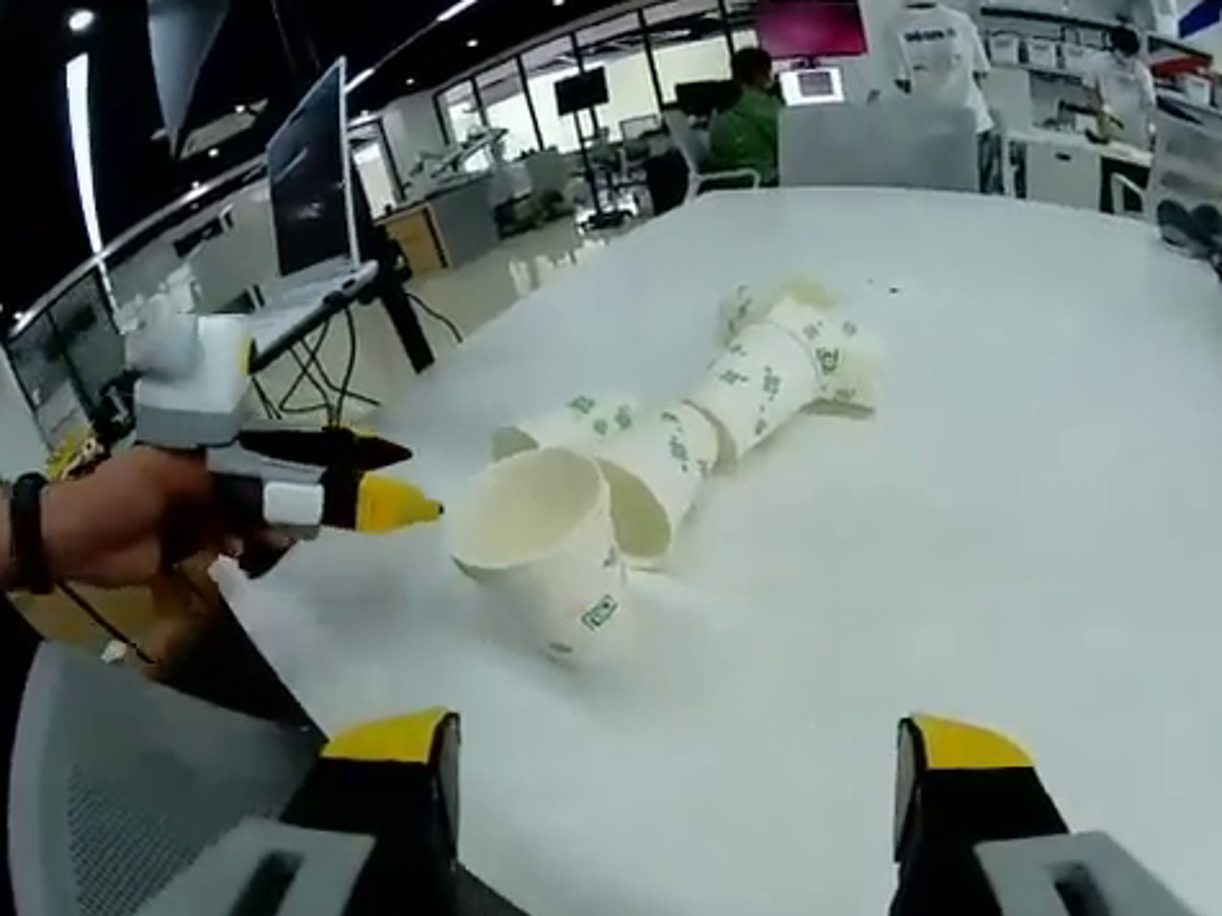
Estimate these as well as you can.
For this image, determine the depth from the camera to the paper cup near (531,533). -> 24cm.
